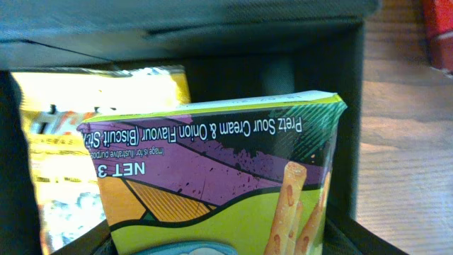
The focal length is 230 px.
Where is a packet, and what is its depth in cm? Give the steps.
Location: (213, 167)
Edges: (97, 174), (329, 172)
Apparent span = √((329 − 97)² + (174 − 172)²) = 232 px
Physical span ≈ 6.7 cm
Distance = focal length × physical span ÷ apparent span = 230 × 6.7 ÷ 232 = 6.6 cm
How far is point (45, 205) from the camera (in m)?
0.140
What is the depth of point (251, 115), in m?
0.066
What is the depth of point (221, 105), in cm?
6.9
